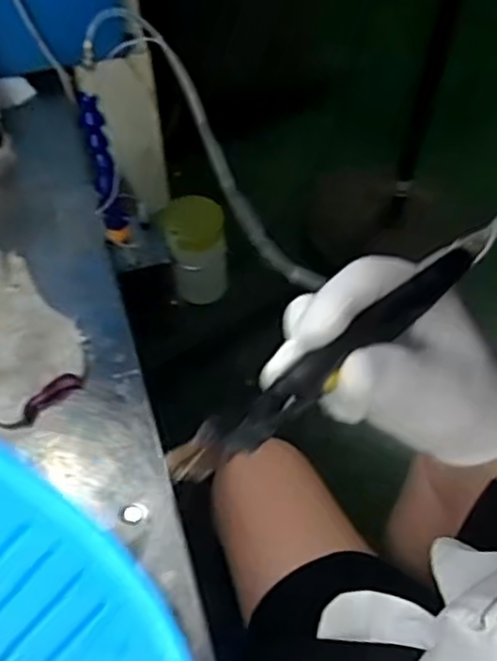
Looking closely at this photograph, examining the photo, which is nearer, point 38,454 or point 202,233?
point 38,454

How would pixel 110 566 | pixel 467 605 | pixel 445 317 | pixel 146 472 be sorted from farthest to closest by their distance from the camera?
pixel 146 472, pixel 467 605, pixel 445 317, pixel 110 566

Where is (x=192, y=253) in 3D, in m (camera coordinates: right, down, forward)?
(-0.066, -0.090, 0.836)

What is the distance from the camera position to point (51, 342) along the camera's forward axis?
0.700m

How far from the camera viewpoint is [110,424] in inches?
26.03

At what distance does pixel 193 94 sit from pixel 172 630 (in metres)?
0.571

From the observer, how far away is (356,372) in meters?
0.251

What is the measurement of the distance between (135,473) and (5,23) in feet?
1.804

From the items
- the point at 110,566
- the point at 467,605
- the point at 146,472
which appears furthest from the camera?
the point at 146,472

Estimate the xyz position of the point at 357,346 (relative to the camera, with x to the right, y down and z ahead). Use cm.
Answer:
(4.0, 0.6, 25.6)

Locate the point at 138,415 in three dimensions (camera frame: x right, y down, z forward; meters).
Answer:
(-0.105, 0.082, 0.666)

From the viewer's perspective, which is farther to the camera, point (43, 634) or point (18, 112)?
point (18, 112)

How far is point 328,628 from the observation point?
470 millimetres

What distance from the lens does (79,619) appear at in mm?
251

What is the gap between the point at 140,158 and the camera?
99.7cm

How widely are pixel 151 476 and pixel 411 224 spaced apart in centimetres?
94.0

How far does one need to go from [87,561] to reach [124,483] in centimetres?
36.4

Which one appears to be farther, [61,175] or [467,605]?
[61,175]

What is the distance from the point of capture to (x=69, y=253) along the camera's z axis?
2.480 feet

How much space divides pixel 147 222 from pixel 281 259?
0.914 feet

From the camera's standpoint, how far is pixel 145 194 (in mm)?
1020

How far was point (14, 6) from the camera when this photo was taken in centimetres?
82.5

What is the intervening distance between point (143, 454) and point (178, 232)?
0.290 m
